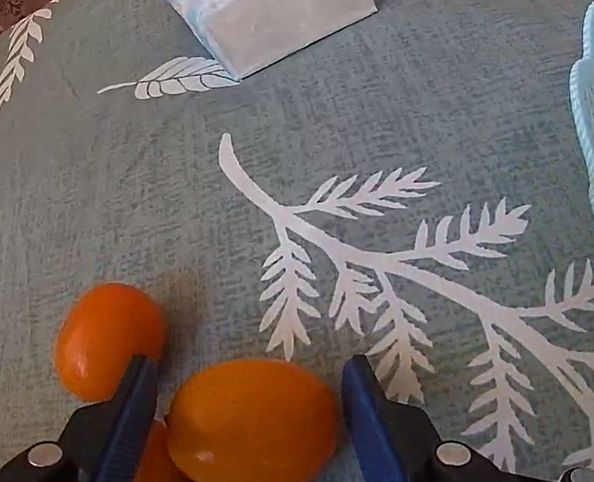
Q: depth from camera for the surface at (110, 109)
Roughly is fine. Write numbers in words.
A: twenty-five centimetres
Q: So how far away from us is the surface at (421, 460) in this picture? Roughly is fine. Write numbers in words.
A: eight centimetres
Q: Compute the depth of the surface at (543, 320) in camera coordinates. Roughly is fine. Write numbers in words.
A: twelve centimetres
